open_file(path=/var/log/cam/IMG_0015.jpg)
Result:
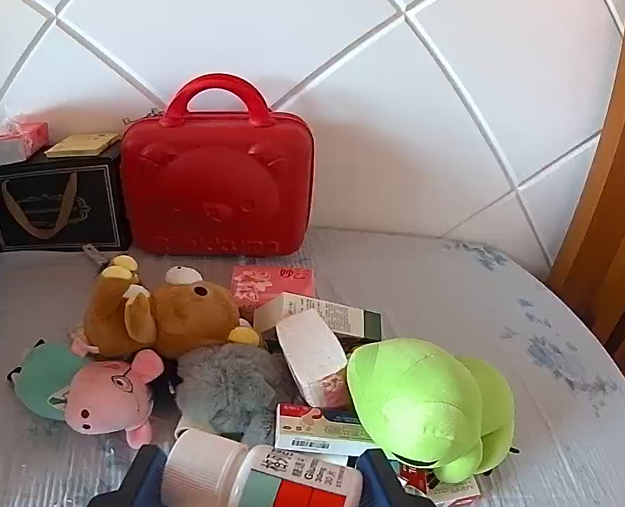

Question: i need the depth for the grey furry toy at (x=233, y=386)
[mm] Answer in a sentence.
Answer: The camera depth at the grey furry toy at (x=233, y=386) is 387 millimetres.

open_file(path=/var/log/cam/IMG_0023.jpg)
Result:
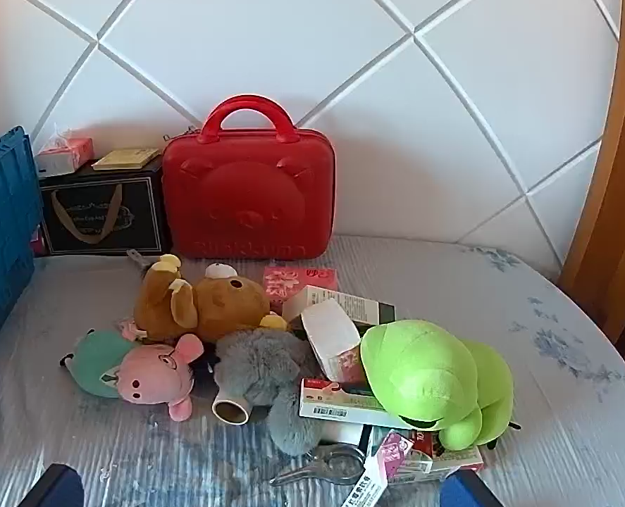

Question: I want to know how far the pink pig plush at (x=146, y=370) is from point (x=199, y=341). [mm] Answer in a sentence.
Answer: From the pink pig plush at (x=146, y=370) to point (x=199, y=341) it is 85 millimetres.

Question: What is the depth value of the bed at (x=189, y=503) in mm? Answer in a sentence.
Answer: The camera is separated from the bed at (x=189, y=503) by 392 millimetres.

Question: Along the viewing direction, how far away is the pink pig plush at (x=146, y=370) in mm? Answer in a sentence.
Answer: Looking through the camera, the pink pig plush at (x=146, y=370) is about 436 millimetres away.

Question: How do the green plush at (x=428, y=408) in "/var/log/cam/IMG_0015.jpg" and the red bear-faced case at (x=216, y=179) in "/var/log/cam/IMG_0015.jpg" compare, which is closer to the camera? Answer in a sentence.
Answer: Between the green plush at (x=428, y=408) in "/var/log/cam/IMG_0015.jpg" and the red bear-faced case at (x=216, y=179) in "/var/log/cam/IMG_0015.jpg", the one more in the foreground is the green plush.

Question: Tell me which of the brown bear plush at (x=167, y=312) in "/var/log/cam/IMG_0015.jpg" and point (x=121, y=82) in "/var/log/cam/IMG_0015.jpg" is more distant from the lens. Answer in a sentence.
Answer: Between the brown bear plush at (x=167, y=312) in "/var/log/cam/IMG_0015.jpg" and point (x=121, y=82) in "/var/log/cam/IMG_0015.jpg", the object deeper in the scene is point (x=121, y=82) in "/var/log/cam/IMG_0015.jpg".

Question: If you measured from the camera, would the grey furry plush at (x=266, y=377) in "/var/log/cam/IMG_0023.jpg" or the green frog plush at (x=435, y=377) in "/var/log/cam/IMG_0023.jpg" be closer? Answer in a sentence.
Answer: Depth-wise, of the grey furry plush at (x=266, y=377) in "/var/log/cam/IMG_0023.jpg" and the green frog plush at (x=435, y=377) in "/var/log/cam/IMG_0023.jpg", the nearer is the green frog plush.

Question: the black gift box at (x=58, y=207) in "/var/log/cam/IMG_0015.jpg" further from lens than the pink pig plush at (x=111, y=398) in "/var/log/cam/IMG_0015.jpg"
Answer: yep

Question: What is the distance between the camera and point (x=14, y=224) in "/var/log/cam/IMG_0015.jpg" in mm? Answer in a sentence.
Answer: Seen from the camera, point (x=14, y=224) in "/var/log/cam/IMG_0015.jpg" lies at a depth of 660 millimetres.

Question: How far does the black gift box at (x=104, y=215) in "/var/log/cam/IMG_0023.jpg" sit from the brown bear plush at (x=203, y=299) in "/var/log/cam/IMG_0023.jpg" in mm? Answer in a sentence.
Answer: From the brown bear plush at (x=203, y=299) in "/var/log/cam/IMG_0023.jpg" to the black gift box at (x=104, y=215) in "/var/log/cam/IMG_0023.jpg" it is 396 millimetres.

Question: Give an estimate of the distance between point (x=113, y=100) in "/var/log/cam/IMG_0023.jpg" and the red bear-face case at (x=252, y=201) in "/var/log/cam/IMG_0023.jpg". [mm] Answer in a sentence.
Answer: The 3D distance between point (x=113, y=100) in "/var/log/cam/IMG_0023.jpg" and the red bear-face case at (x=252, y=201) in "/var/log/cam/IMG_0023.jpg" comes to 383 millimetres.

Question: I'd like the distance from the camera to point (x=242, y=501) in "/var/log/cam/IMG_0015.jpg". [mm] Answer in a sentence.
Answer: Seen from the camera, point (x=242, y=501) in "/var/log/cam/IMG_0015.jpg" lies at a depth of 90 millimetres.

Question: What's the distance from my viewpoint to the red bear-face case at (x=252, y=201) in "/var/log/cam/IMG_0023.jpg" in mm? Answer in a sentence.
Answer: In camera coordinates, the red bear-face case at (x=252, y=201) in "/var/log/cam/IMG_0023.jpg" has a depth of 720 millimetres.

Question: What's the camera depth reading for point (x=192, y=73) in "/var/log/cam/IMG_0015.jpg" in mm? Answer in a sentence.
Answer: From the look of it, point (x=192, y=73) in "/var/log/cam/IMG_0015.jpg" is 694 millimetres from the camera.

